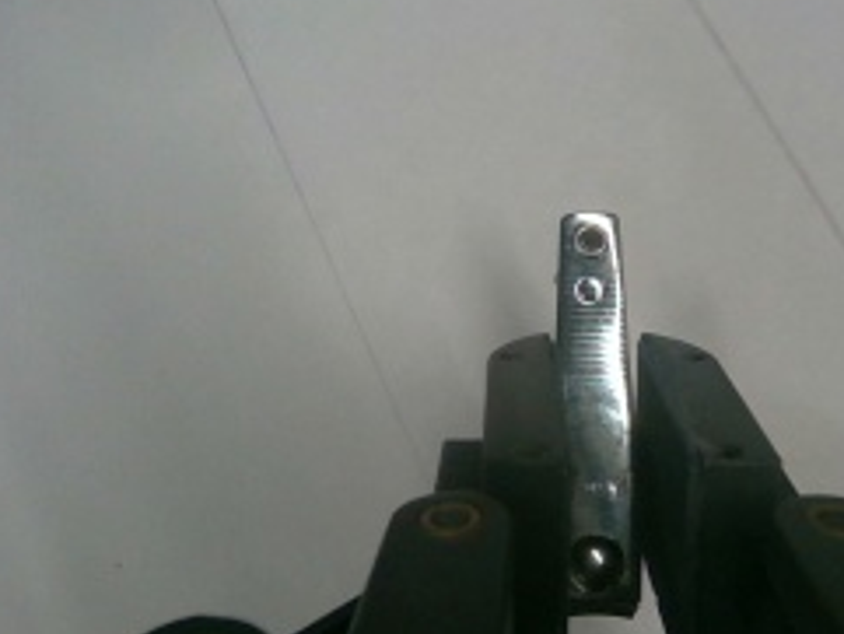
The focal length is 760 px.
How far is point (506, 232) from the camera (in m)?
0.150
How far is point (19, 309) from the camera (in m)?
0.146
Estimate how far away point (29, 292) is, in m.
0.147
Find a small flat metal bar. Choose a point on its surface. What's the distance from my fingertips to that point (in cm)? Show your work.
Where the fingertips would meet: pixel (587, 408), depth ≈ 11.2 cm
Small flat metal bar: pixel (593, 394), depth ≈ 9.0 cm
Ahead = object depth - fingertip depth = 9.0 - 11.2 = -2.2 cm
Right of the fingertips ≈ -0.1 cm
Down from the fingertips ≈ -0.3 cm
Straight-line distance = √(ahead² + right² + down²) = √((-2.2)² + (-0.1)² + (-0.3)²) = 2.2 cm
